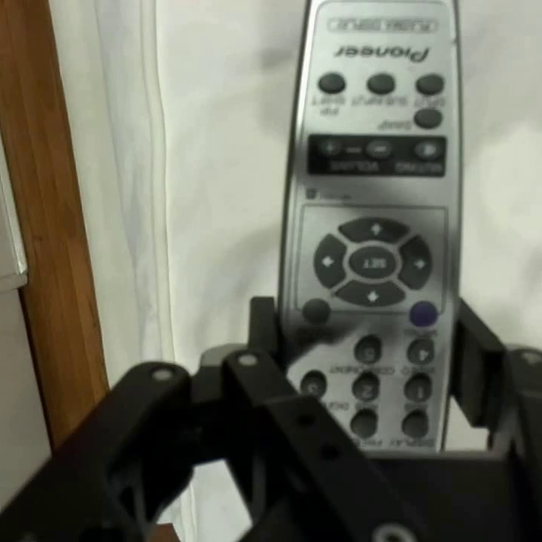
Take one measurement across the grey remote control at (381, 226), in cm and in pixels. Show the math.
Real size ≈ 4.7 cm
Edge pixels: (283, 223), (460, 229)
Size in the image = sqrt((460 - 283)^2 + (229 - 223)^2) = 177 px
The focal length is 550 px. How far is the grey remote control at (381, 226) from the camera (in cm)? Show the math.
Distance = focal length * real size / size in the image = 550 * 4.7 / 177 = 14.6 cm
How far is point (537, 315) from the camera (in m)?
0.250
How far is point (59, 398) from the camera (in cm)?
185.9
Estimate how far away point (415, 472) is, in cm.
9.2
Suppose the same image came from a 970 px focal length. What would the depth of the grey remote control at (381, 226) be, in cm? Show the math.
Distance = focal length * real size / size in the image = 970 * 4.7 / 177 = 25.8 cm
